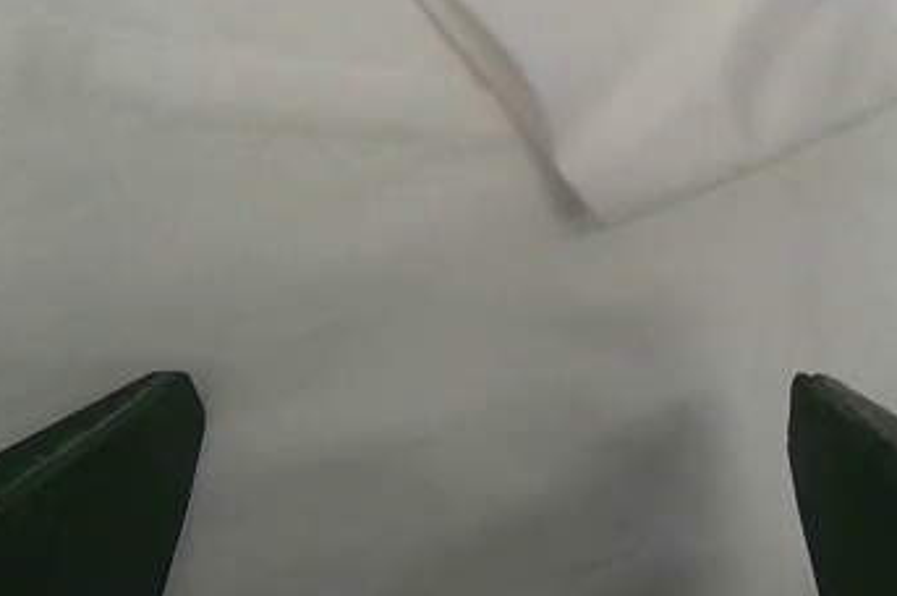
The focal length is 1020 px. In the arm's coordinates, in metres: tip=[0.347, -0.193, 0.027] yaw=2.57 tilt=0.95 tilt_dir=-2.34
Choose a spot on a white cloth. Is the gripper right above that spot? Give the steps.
White cloth: pixel (200, 142)
Going straight down, the gripper lands at: (467, 391)
Gap right in the picture ~ -0.042 m
Gap up in the picture ~ 0.037 m
Picture right, in the arm's axes = (cos(yaw), sin(yaw)) = (cos(2.57), sin(2.57)) = (-0.841, 0.541)
Picture up, in the arm's axes = (-sin(yaw), cos(yaw)) = (-0.541, -0.841)
Move = gap right * picture right + gap up * picture up = -0.042 * (-0.841, 0.541) + 0.037 * (-0.541, -0.841) = (0.015, -0.054) m
Target = tip + move = (0.347, -0.193) + (0.015, -0.054) = (0.362, -0.247) m
Distance to move = sqrt(0.015**2 + (-0.054)**2) = 0.056 m
Lined up (within 0.02 m)? 0.056 >= 0.02, so no
